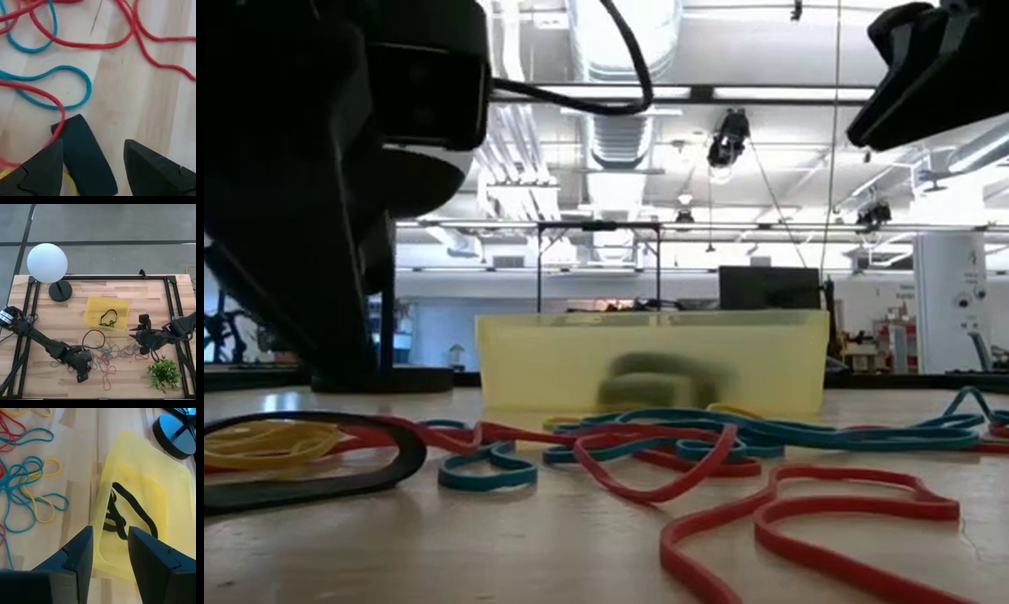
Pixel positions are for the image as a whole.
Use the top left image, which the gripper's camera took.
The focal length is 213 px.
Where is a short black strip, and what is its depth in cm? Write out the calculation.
Position in the image: (83, 162)
Endpoints: (68, 170), (103, 153)
Span in the image = sqrt((103 - 68)**2 + (170 - 153)**2) = 39 px
Actual span ~ 2.2 cm
Depth = focal length * actual span / span in the image = 213 * 2.2 / 39 = 12.0 cm
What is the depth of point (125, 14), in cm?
15.8
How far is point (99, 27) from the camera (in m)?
0.15
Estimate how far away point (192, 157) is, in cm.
17.6
